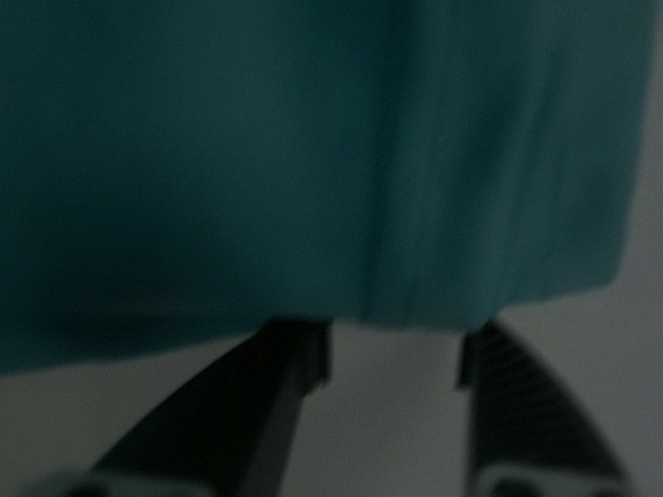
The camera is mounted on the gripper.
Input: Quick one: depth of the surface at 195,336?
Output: 0.133 m
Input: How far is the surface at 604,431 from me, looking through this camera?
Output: 0.141 m
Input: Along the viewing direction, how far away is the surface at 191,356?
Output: 0.136 m
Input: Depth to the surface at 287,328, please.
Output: 0.125 m
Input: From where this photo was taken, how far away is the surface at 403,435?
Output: 0.144 m
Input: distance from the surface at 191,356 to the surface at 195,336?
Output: 0.007 m
